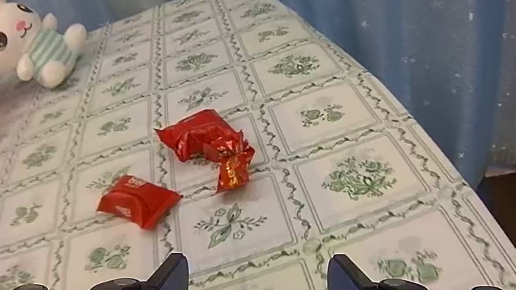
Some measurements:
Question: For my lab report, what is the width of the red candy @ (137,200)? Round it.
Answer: 3 cm

